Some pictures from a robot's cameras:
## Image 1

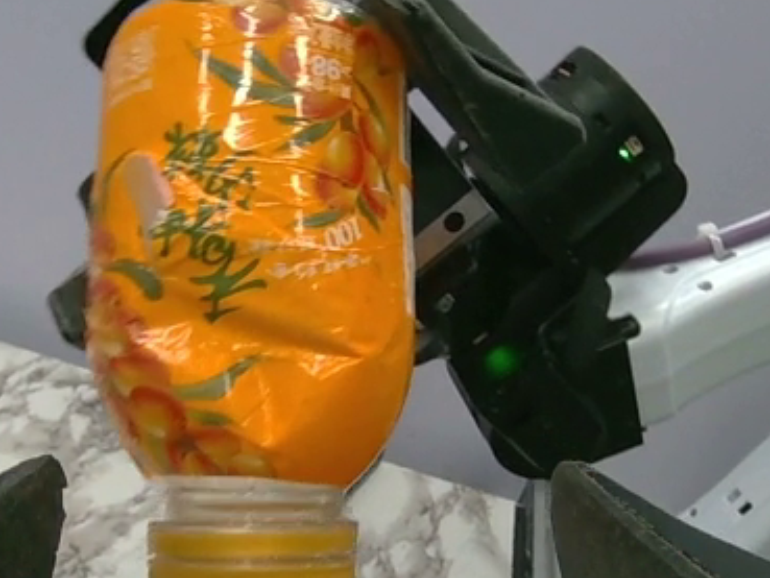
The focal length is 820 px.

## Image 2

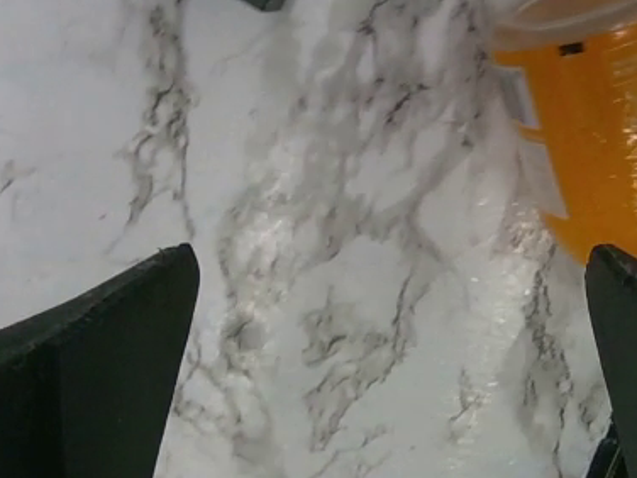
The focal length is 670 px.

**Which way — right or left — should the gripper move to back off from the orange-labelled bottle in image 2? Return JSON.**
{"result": "left"}

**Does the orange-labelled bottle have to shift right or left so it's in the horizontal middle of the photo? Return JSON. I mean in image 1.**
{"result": "right"}

